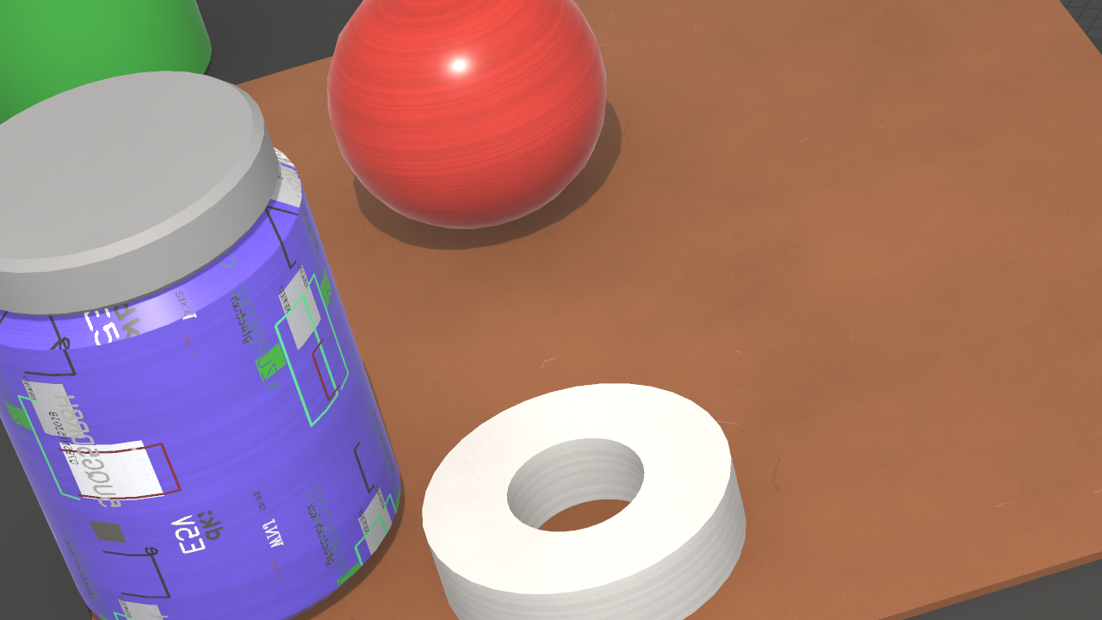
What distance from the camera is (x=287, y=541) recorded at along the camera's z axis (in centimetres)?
58.5

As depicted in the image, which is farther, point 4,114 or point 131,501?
point 4,114

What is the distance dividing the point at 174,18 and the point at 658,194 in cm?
18.5

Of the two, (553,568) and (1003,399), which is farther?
(1003,399)

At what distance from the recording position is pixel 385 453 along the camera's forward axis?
0.613 m

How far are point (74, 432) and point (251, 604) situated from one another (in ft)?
0.199

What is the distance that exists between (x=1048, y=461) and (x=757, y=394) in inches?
3.04

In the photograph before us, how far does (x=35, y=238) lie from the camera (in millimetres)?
546

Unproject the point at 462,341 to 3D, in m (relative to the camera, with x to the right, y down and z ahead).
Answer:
(-0.023, 0.008, 0.676)

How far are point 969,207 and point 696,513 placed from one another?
0.146 metres

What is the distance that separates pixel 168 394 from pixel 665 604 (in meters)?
0.117

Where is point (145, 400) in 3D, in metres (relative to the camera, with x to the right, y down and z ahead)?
(-0.087, 0.019, 0.554)

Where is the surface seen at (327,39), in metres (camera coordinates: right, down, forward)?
(-0.071, -0.086, 0.828)

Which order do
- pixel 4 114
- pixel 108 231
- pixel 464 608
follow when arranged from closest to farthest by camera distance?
1. pixel 108 231
2. pixel 464 608
3. pixel 4 114

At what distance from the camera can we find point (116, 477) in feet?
1.861

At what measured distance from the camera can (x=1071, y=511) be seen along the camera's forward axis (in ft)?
1.880

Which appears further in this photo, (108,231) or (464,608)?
(464,608)

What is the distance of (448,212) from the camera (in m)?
0.690

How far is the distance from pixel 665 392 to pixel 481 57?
11.4 cm

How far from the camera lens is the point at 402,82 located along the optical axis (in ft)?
2.209

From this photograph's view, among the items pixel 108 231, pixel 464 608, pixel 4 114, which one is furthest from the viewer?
pixel 4 114

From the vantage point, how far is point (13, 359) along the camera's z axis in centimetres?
55.5

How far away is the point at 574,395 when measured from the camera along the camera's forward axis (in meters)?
0.615
